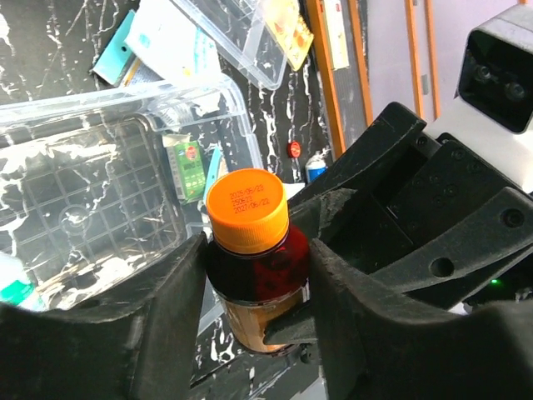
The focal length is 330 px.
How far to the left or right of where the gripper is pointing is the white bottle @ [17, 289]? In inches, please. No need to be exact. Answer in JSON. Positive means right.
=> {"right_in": -6}
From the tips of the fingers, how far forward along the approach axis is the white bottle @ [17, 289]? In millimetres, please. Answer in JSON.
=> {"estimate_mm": 7}
